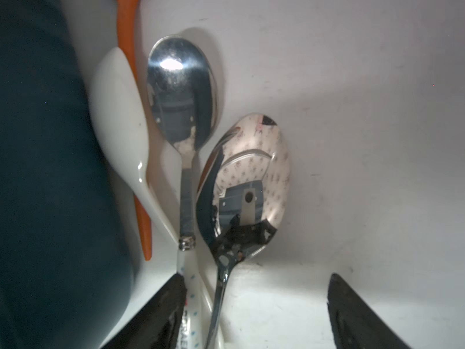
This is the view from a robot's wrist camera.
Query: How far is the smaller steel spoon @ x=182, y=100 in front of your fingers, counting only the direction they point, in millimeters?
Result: Around 32 millimeters forward.
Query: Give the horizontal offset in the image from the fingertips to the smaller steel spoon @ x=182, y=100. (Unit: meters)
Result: About 0.032 meters left.
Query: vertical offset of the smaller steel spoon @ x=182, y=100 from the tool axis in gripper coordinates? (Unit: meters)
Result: Go 0.076 meters up.
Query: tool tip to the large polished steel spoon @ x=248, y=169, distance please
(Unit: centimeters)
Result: The gap is 5.3 centimeters.
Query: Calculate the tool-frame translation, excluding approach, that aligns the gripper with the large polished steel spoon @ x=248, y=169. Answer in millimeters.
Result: Shift 1 millimeter left and 49 millimeters up.
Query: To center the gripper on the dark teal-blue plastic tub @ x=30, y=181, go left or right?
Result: I'd say left.
